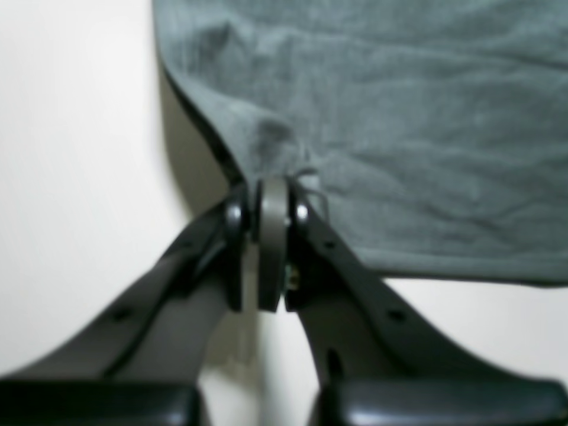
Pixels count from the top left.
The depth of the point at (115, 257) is 13.8 centimeters.
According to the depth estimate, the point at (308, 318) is 9.5 centimeters from the camera.
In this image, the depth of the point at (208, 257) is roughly 8.3 centimeters.
